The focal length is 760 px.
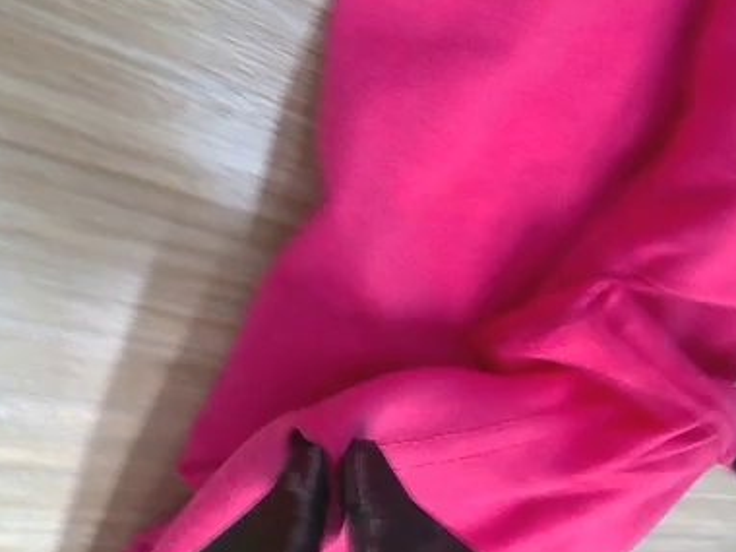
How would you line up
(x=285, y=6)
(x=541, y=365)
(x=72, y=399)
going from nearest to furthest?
(x=285, y=6)
(x=72, y=399)
(x=541, y=365)

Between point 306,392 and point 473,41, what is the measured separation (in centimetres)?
8.6

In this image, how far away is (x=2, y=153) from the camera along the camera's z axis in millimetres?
135

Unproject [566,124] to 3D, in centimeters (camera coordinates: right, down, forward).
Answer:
(4.5, -3.4, 17.6)

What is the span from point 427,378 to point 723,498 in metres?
0.228

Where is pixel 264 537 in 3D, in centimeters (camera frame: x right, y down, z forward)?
(-1.4, 3.4, 9.7)

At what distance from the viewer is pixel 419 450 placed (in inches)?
6.98

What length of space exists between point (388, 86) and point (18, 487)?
123 millimetres

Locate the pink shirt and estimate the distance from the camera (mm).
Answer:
(566, 175), 182 mm

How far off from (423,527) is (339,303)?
85 mm

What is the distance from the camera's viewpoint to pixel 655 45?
0.570ft

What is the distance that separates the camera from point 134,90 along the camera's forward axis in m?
0.140

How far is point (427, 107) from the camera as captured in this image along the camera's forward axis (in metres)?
0.157

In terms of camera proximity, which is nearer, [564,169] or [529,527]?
[564,169]

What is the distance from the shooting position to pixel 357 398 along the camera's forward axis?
0.165 meters

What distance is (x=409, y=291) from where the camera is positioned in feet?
0.584

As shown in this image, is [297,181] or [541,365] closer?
[297,181]

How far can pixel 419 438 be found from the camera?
174 mm
